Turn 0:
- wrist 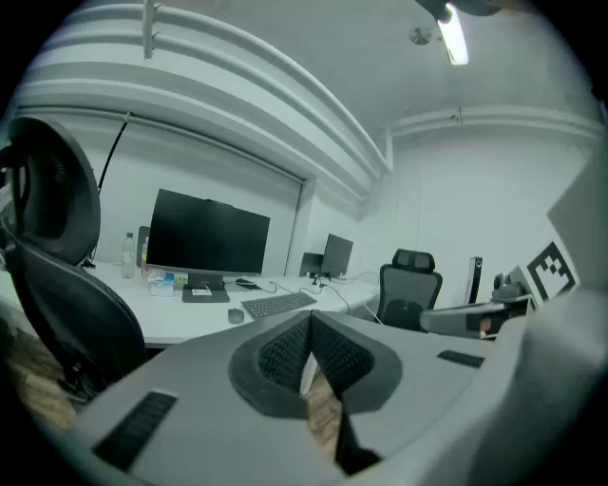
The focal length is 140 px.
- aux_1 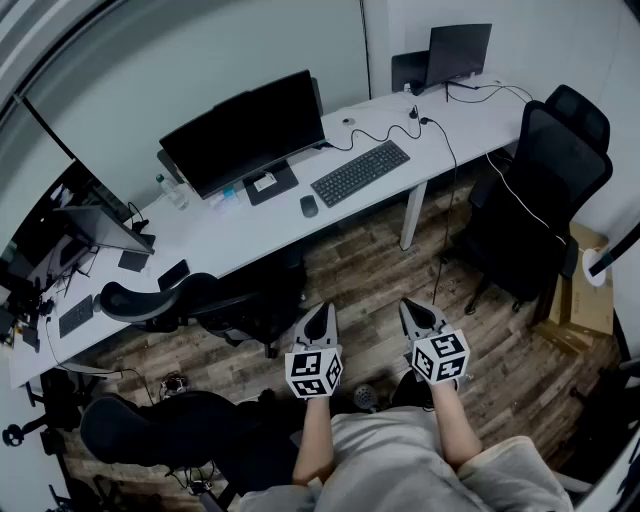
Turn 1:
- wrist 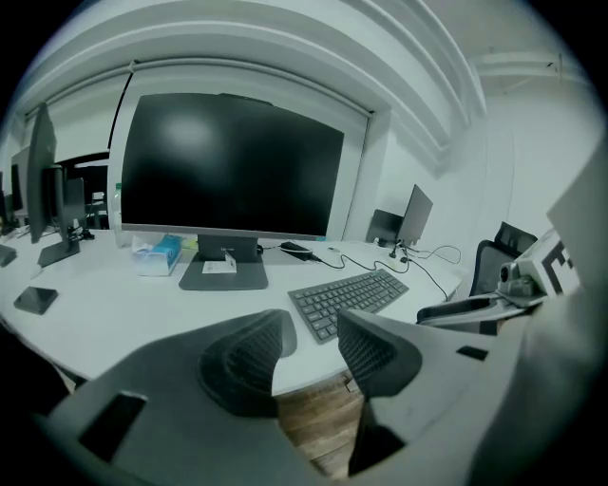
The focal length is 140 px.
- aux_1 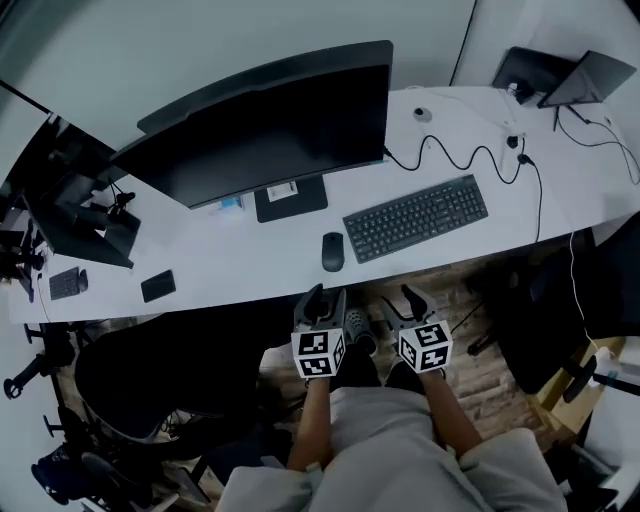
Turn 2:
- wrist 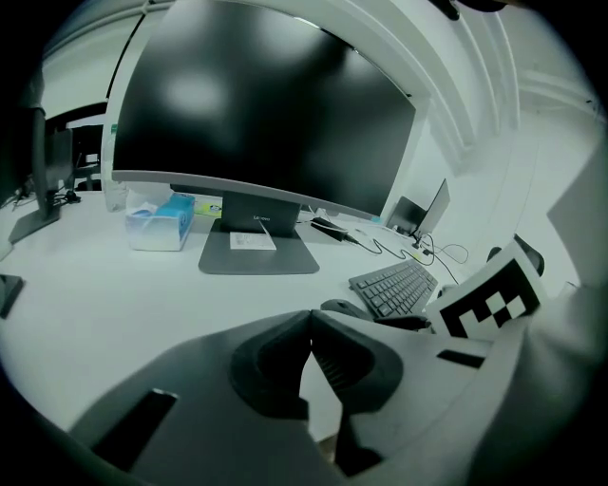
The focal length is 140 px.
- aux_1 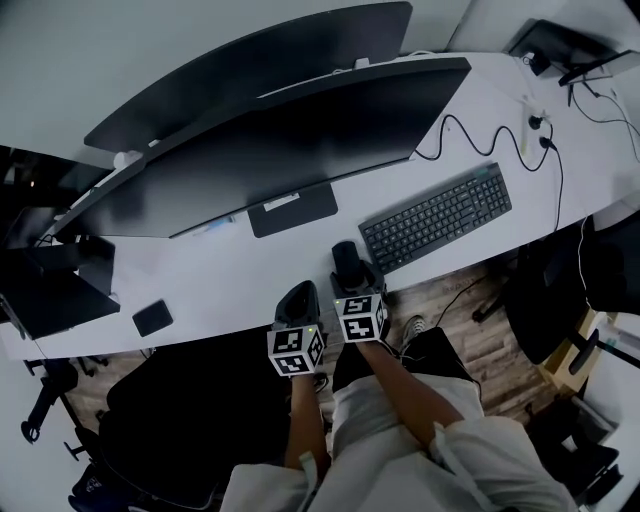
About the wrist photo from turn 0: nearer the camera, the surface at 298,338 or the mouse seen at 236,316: surface at 298,338
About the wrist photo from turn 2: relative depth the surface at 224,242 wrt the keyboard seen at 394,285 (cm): -3.8
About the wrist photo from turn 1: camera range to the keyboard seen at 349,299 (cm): 33.0
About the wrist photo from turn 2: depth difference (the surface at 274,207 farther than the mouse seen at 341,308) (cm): 11.2
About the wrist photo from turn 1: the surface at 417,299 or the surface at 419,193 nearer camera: surface at 417,299
